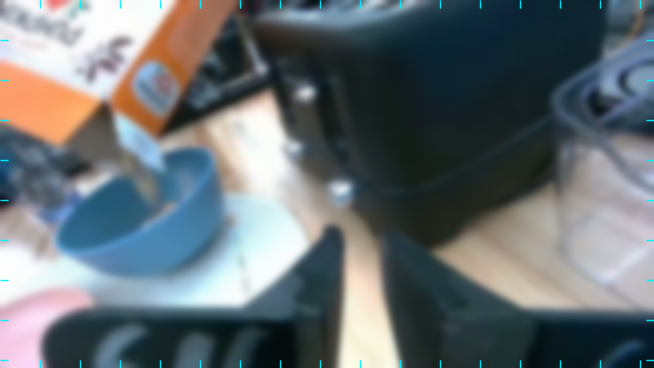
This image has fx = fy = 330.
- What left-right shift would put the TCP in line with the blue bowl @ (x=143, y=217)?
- Close to 21.8 cm to the left.
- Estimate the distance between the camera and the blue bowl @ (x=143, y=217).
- It's 36.8 cm away.
